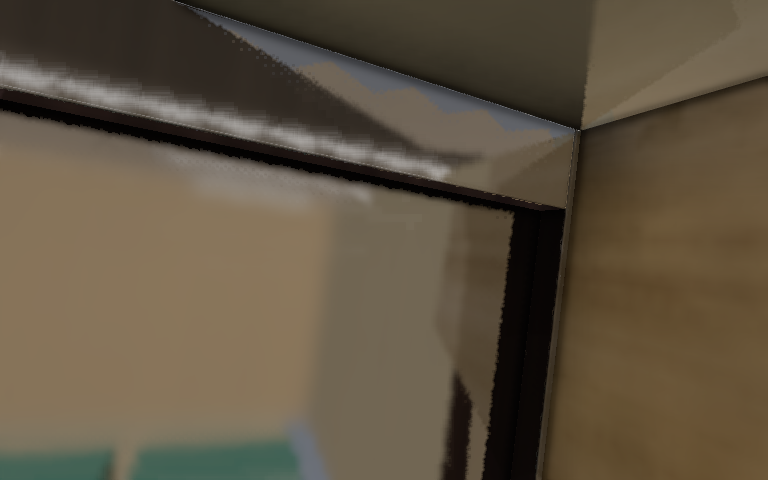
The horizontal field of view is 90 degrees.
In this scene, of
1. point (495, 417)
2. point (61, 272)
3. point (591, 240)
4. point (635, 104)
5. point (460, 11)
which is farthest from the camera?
point (495, 417)

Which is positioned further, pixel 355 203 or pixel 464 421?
pixel 464 421

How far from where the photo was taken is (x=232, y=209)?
0.555 feet

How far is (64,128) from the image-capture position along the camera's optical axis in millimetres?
147

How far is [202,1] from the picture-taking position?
139 millimetres

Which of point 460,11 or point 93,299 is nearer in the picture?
point 460,11

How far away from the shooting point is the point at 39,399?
14.5 cm

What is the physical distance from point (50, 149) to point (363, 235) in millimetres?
129

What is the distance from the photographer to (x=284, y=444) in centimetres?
17.9

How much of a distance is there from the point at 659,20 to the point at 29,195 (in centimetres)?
22.4

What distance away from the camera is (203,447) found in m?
0.166

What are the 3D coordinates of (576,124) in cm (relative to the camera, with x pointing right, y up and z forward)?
(10.3, 6.2, 20.7)

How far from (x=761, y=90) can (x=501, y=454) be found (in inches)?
8.29

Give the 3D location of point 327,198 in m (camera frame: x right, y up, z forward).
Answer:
(-0.027, 0.020, 0.185)

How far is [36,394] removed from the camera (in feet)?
0.476

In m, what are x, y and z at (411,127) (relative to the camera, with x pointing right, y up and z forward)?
(0.013, 0.051, 0.176)

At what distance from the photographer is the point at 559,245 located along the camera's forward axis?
0.697 feet

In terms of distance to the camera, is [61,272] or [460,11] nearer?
[460,11]

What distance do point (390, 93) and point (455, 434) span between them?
18.2 centimetres

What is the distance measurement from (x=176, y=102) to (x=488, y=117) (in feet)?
0.453

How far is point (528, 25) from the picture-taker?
129 millimetres

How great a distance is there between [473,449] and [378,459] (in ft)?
0.190

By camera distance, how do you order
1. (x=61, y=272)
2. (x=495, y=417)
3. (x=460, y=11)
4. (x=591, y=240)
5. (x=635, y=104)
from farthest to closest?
(x=495, y=417), (x=591, y=240), (x=635, y=104), (x=61, y=272), (x=460, y=11)
